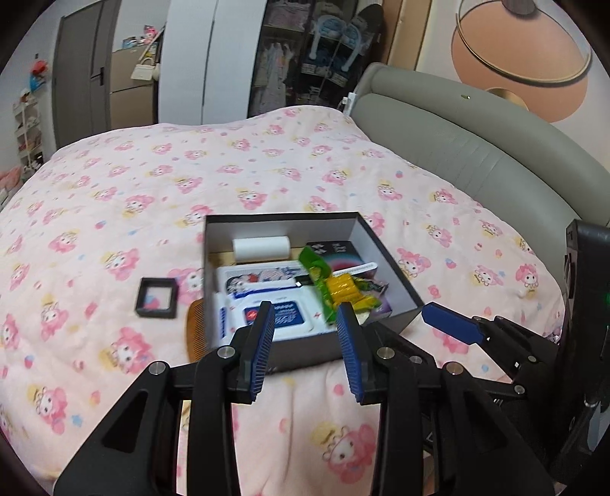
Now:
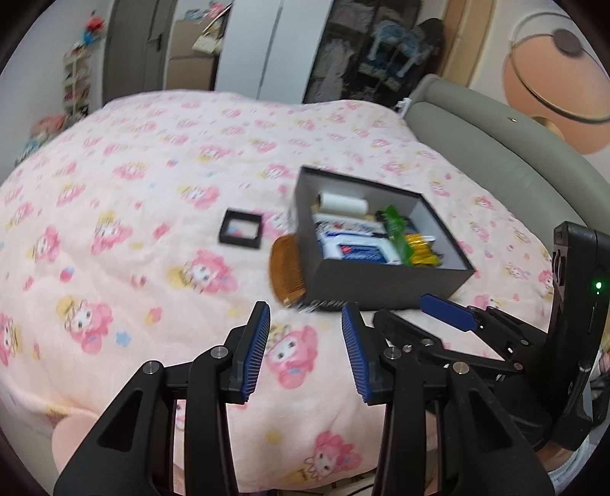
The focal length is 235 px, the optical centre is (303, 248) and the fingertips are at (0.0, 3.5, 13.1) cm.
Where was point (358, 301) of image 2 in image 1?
[277, 366]
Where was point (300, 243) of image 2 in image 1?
[206, 312]
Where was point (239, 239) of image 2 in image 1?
[154, 311]
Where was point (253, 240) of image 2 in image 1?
[167, 310]
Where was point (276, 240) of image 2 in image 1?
[190, 306]
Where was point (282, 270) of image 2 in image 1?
[195, 342]
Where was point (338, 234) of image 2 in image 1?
[248, 293]
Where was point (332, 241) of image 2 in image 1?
[239, 305]
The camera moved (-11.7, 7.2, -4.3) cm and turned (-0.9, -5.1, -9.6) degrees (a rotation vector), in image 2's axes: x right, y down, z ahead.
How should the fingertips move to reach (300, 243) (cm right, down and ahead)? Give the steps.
In image 1: (206, 312)
Lens distortion: too large to triangulate
Depth ~ 35.2 cm
Right of the camera = (x - centre x) * depth / focal length = (300 - 303) * 35.2 / 235 = -0.4 cm
Down from the camera = (y - centre y) * depth / focal length = (243 - 248) * 35.2 / 235 = -0.7 cm
From the fingertips = (right, down, depth) - fingertips = (-0.4, -0.7, 35.2) - (0.0, 3.5, 13.1) = (-0.4, -4.2, 22.1) cm
If I closed now, would that point be between the fingertips? no
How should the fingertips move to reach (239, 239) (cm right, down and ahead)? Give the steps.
In image 1: (154, 311)
Lens distortion: too large to triangulate
Depth ~ 36.7 cm
Right of the camera ~ -10.2 cm
Down from the camera ~ -1.5 cm
From the fingertips = (right, down, depth) - fingertips = (-10.2, -1.5, 36.7) - (0.0, 3.5, 13.1) = (-10.2, -5.0, 23.6) cm
If I closed now, would that point be between the fingertips? no
